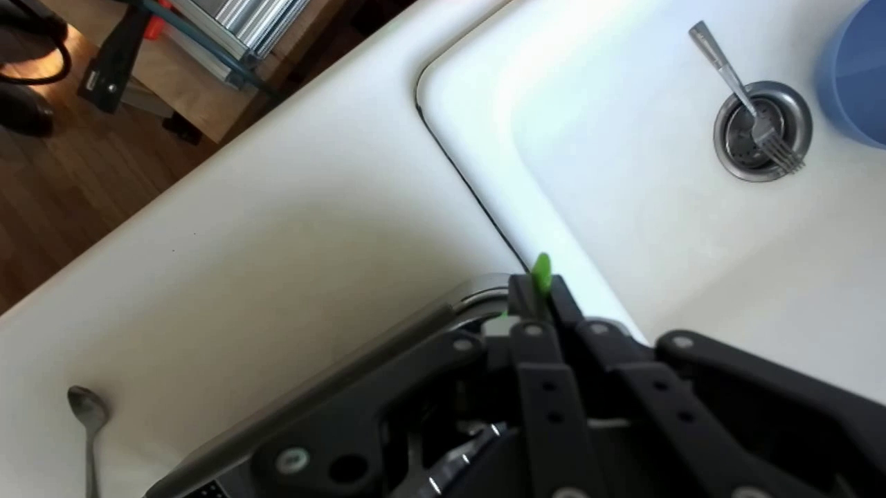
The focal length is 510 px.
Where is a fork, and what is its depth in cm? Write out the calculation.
Pixel: (767, 137)
Edges: (690, 28), (794, 172)
Apparent size = sqrt((794 - 690)^2 + (172 - 28)^2) = 178 px
Physical size ≈ 20.7 cm
Distance from the camera = focal length * physical size / apparent size = 510 * 20.7 / 178 = 59.3 cm
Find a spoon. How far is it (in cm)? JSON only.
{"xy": [87, 405], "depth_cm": 42.2}
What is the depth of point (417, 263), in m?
0.413
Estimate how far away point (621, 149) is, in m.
0.581
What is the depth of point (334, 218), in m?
0.410
